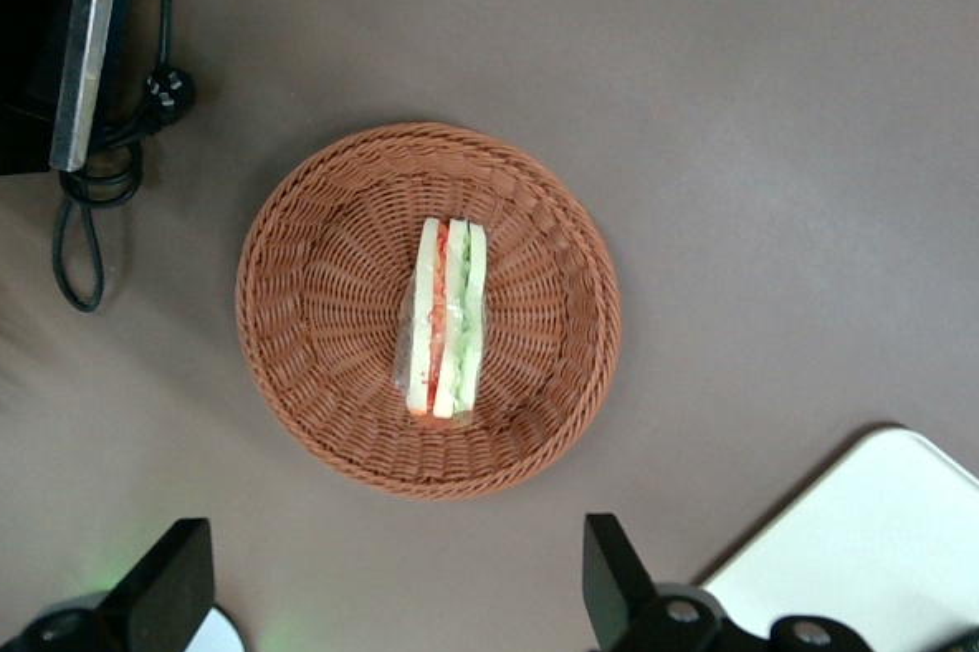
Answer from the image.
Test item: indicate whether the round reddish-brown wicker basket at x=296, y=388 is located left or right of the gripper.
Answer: Hmm, left.
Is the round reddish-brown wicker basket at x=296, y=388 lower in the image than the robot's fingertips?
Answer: No.
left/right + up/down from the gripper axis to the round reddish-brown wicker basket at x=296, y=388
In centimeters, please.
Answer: It's 13.9 centimeters left and 7.1 centimeters down.
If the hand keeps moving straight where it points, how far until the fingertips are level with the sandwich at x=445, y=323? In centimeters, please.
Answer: Still 28.5 centimeters.
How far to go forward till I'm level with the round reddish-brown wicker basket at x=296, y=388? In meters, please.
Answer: 0.363 meters ahead.
